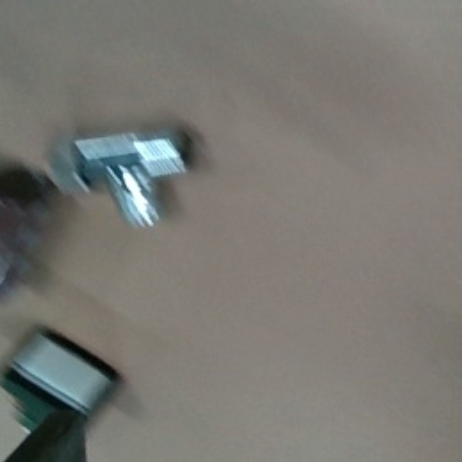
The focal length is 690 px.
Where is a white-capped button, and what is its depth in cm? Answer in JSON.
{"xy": [61, 375], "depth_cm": 33.8}
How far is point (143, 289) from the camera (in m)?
0.328
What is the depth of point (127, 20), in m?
0.276
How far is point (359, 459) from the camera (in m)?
0.339
